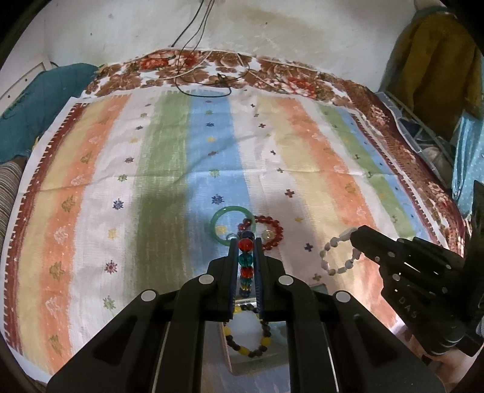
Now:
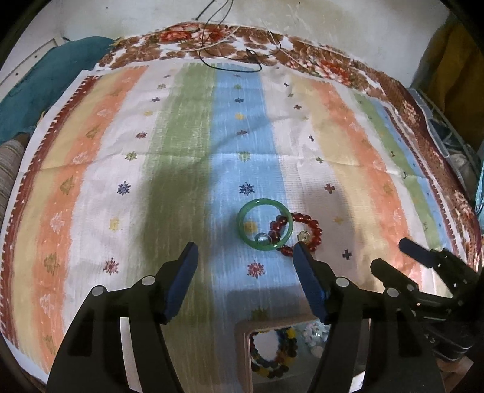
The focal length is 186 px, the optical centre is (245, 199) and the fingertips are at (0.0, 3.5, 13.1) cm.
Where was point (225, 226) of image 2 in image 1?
[200, 230]
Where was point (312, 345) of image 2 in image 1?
[283, 330]
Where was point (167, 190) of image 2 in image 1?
[153, 205]
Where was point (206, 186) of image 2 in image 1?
[184, 200]
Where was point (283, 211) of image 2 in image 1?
[248, 215]
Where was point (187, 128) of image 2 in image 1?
[167, 153]
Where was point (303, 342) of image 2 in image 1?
[276, 326]
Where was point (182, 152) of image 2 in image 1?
[164, 173]
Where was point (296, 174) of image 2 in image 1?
[259, 184]
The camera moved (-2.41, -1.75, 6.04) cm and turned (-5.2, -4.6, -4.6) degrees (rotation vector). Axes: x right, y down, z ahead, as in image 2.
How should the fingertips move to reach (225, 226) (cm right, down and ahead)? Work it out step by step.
Same point in image 1: (200, 230)
Lens distortion: small
With the camera's turn undone = (200, 230) rotated by (5.2, 4.6, 4.6) degrees = (214, 210)
Shift in y = 210 − 226 = -16 px
Pixels from centre = 210 − 199 = 11 px
Depth = (focal length × move down − pixels from centre × move ahead) / shift = (186 × (-1.75) − 11 × 6.04) / (-16) = (-325.5 − 66.44) / (-16) = -391.94 / (-16) = 24.5 cm
Right of the camera = (x − centre x) × depth / focal length = (225 − 245) × 24.5 / 186 = -2.6 cm
Down from the camera = (y − centre y) × depth / focal length = (226 − 199) × 24.5 / 186 = 3.6 cm
Offset = (right, down, depth) − fingertips = (-2.6, 3.6, 24.5) − (0.0, 3.5, 13.1) = (-2.6, 0.1, 11.4) cm
Would the fingertips close on that exact spot? no
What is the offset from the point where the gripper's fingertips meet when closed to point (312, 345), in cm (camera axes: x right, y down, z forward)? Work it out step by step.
Same point in image 1: (283, 330)
Lens distortion: too large to triangulate
Depth ≈ 17.4 cm
Right of the camera ≈ 8.6 cm
Down from the camera ≈ 19.0 cm
Offset = (right, down, depth) − fingertips = (8.6, 19.0, 17.4) − (0.0, 3.5, 13.1) = (8.6, 15.5, 4.3) cm
Would the fingertips close on that exact spot? no
